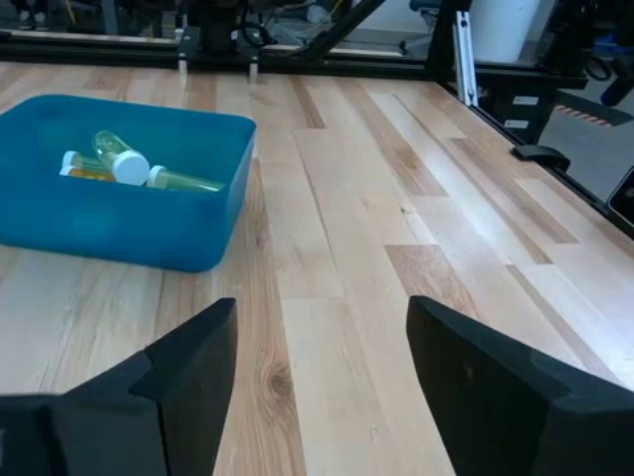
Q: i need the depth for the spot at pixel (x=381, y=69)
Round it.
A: 73 centimetres
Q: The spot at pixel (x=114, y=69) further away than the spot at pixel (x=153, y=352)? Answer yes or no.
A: Yes
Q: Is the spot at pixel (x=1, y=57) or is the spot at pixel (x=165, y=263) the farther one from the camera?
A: The spot at pixel (x=1, y=57)
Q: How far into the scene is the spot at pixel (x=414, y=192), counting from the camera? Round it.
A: 42 centimetres
